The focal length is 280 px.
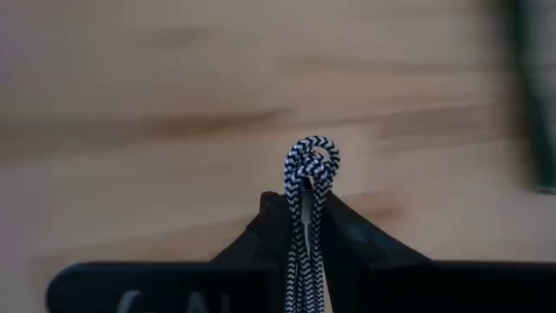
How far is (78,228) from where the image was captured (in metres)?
0.136

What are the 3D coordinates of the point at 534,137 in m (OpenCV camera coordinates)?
(0.223, -0.017, 0.243)

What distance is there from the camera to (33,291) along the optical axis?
133 millimetres

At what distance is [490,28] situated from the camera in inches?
8.22

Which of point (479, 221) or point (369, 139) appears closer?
point (369, 139)

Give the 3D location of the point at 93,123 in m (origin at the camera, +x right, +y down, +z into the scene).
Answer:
(-0.086, -0.016, 0.132)

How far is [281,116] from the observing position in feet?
0.534

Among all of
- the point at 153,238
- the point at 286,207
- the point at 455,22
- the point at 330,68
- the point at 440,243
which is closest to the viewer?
the point at 286,207

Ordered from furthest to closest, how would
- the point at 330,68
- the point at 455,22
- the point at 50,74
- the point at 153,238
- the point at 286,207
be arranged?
the point at 455,22, the point at 330,68, the point at 153,238, the point at 50,74, the point at 286,207

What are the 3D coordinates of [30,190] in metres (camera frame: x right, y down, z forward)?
(-0.112, 0.015, 0.127)

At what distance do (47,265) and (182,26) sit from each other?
131 mm

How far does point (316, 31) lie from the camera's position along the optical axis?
0.163 metres

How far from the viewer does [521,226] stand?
254 millimetres

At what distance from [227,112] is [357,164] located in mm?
90

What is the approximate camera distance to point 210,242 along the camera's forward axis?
15.9cm

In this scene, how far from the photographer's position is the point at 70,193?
13.3cm

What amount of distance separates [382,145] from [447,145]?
6.1 centimetres

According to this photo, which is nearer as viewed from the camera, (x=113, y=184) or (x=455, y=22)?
(x=113, y=184)

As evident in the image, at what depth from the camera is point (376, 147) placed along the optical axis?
7.41 inches

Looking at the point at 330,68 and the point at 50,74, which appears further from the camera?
the point at 330,68

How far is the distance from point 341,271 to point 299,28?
0.134 meters

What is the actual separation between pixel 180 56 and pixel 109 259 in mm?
108
